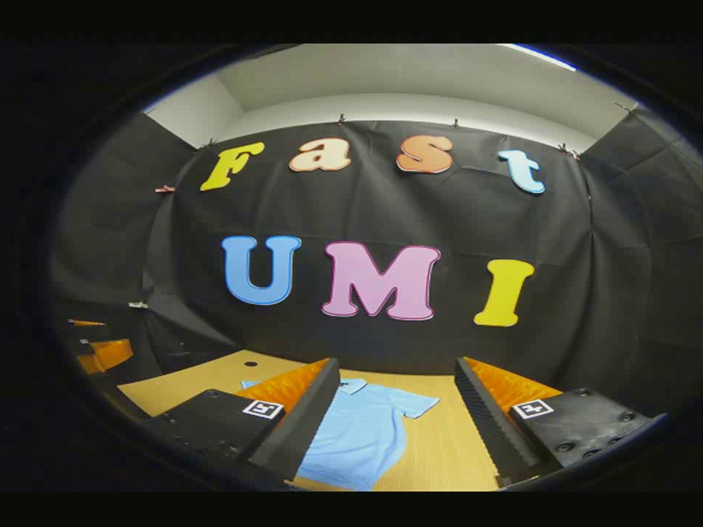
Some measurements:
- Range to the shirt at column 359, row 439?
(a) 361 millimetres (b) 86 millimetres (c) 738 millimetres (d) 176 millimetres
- a
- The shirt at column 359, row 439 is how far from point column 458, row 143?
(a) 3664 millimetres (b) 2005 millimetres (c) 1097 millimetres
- c
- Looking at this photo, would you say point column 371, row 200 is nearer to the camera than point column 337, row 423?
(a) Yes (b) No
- b
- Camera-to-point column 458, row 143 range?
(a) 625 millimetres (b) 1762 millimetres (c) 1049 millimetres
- a
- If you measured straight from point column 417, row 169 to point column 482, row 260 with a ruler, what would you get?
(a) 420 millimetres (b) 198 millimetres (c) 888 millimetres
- a
